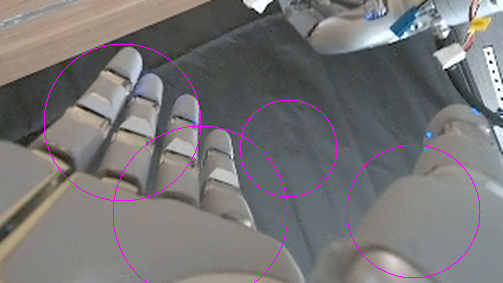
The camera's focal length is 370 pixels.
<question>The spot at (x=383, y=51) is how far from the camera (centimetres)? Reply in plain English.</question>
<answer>I'd say 93.6 centimeters.</answer>
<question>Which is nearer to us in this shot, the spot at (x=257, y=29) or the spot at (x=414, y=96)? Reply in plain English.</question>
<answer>The spot at (x=257, y=29) is closer to the camera.</answer>
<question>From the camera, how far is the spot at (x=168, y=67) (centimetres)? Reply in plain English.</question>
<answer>Looks like 68.7 centimeters.</answer>
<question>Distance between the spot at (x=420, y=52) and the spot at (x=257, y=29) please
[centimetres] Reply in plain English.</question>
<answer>Best guess: 46.2 centimeters.</answer>
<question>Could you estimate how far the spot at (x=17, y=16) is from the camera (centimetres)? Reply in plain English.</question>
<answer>32.9 centimeters or so.</answer>
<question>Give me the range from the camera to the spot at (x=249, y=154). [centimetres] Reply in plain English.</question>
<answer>The depth is 75.8 centimeters.</answer>
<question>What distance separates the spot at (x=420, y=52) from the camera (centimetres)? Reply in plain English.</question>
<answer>Close to 98.9 centimeters.</answer>
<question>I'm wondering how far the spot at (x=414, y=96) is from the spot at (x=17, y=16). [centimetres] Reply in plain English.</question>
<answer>Best guess: 89.5 centimeters.</answer>
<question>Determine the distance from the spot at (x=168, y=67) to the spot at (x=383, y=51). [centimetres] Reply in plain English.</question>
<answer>Straight line: 54.1 centimeters.</answer>
